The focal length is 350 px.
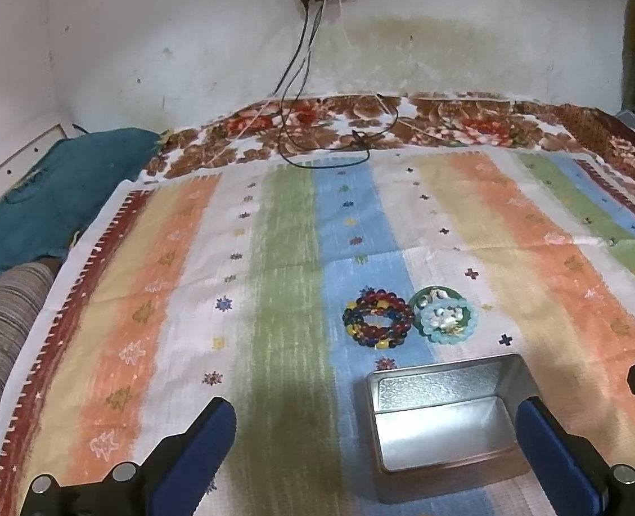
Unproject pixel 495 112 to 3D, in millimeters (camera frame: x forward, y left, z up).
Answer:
(935, -540, 490)

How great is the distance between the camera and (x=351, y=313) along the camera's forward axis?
1.353ft

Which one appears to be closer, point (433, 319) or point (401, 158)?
point (433, 319)

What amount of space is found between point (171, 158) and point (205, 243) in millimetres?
485

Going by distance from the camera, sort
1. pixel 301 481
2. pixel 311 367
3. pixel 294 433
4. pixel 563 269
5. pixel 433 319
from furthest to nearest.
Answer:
1. pixel 563 269
2. pixel 433 319
3. pixel 311 367
4. pixel 294 433
5. pixel 301 481

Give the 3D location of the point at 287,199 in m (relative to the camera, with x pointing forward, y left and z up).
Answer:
(0.661, 0.060, 0.113)

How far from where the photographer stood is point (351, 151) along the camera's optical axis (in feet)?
2.73

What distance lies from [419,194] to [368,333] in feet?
1.14

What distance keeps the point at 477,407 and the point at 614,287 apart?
1.089ft

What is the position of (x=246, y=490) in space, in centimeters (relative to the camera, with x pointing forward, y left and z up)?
(24.7, 7.0, -19.6)

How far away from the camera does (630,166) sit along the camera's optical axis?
74.8 centimetres

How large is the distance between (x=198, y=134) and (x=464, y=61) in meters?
0.86

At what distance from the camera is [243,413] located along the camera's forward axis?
12.26 inches

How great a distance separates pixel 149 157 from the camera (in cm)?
92.4

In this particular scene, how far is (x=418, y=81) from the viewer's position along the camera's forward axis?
0.98m

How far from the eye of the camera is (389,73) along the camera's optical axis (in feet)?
3.18

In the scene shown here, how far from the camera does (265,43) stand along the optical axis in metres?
0.91

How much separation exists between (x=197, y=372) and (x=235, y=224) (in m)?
0.31

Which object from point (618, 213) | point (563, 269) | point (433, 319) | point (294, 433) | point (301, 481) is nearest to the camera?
point (301, 481)

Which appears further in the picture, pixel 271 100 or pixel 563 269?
pixel 271 100

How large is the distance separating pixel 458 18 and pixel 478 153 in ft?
1.67

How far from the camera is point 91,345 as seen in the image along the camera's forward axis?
415 mm

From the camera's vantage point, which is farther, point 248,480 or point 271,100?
point 271,100
